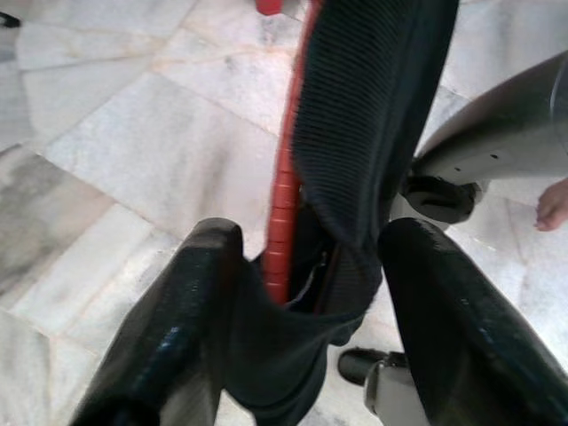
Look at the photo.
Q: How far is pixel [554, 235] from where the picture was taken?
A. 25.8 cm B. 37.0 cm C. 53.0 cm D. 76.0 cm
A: D
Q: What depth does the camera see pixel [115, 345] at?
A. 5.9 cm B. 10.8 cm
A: A
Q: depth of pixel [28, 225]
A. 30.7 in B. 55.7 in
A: A
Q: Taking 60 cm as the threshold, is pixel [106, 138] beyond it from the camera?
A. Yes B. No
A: A
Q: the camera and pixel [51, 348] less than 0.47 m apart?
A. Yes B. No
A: B
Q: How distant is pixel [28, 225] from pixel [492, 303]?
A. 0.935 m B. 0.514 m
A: A
